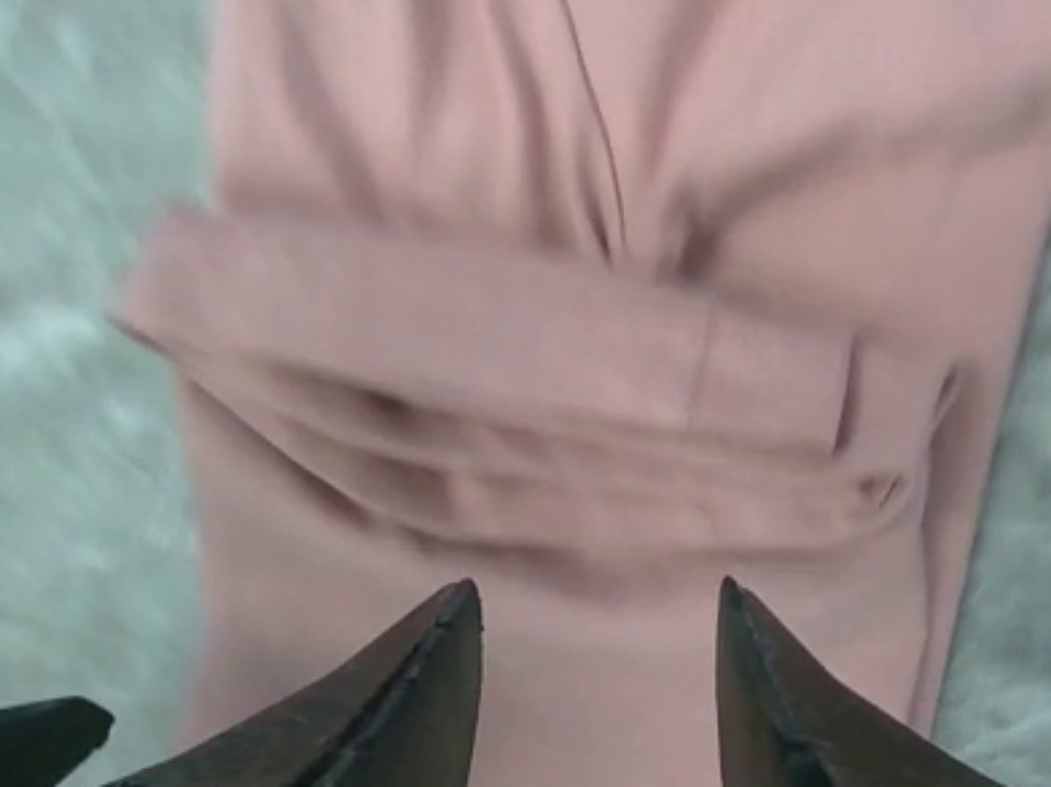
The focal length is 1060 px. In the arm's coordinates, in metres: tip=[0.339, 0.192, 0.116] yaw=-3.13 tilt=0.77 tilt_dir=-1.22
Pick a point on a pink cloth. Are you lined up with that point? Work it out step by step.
Pink cloth: pixel (600, 280)
Where the gripper would land, going straight down: (732, 506)
Offset right in the image ≈ -0.024 m
Offset up in the image ≈ 0.047 m
Image right, in the arm's axes = (cos(yaw), sin(yaw)) = (cos(-3.13), sin(-3.13)) = (-1.000, -0.012)
Image up, in the arm's axes = (-sin(yaw), cos(yaw)) = (0.012, -1.000)
Move = offset right × image right + offset up × image up = -0.024 × (-1.000, -0.012) + 0.047 × (0.012, -1.000) = (0.025, -0.047) m
Target = tip + move = (0.339, 0.192) + (0.025, -0.047) = (0.364, 0.145) m
Distance to move = √(0.025² + (-0.047)²) = 0.053 m
Lined up (within 0.02 m)? 0.053 ≥ 0.02, so no
